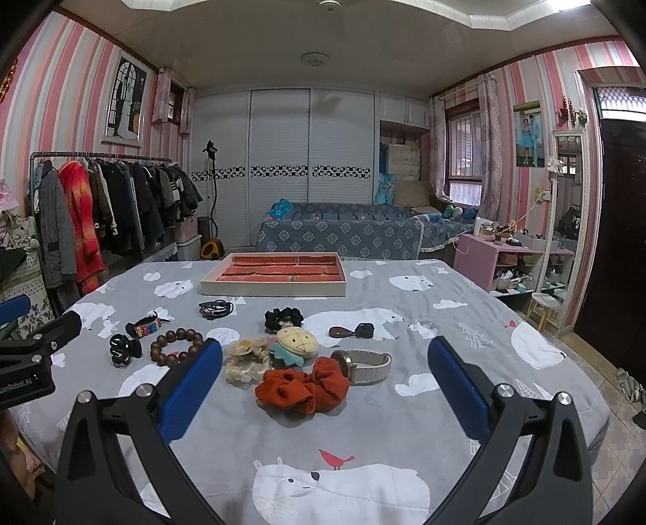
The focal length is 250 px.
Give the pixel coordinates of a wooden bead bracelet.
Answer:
[177,347]

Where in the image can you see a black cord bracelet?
(216, 309)

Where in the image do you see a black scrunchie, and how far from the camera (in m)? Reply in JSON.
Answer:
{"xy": [284, 317], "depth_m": 0.429}

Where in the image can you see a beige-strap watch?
(365, 366)

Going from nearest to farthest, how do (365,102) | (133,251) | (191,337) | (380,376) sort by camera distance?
(380,376) → (191,337) → (133,251) → (365,102)

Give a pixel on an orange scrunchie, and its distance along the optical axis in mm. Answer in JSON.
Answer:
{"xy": [304, 388], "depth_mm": 225}

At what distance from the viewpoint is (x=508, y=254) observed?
1.621m

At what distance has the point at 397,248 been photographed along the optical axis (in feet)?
6.345

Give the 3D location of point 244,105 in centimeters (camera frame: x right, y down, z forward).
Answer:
(-121.2, -245.3, 312.6)

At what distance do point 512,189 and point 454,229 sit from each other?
0.979m

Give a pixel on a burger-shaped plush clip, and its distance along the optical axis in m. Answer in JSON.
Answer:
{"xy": [296, 341], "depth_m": 0.317}

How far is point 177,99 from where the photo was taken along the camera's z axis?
2.660 metres

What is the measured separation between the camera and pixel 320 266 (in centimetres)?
72.7

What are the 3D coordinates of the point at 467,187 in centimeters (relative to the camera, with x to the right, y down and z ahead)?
(206.3, -110.7, 301.3)

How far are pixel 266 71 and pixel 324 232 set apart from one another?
2758 millimetres

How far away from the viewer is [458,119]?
290.6cm

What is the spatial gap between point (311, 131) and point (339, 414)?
383.5 centimetres

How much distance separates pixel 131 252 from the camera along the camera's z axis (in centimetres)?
155.9

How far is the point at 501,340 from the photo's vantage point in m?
0.331

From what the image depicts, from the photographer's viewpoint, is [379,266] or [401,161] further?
[401,161]

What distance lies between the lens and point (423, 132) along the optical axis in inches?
140.09

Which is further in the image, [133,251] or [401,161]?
[401,161]

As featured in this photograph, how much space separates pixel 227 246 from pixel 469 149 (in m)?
3.931
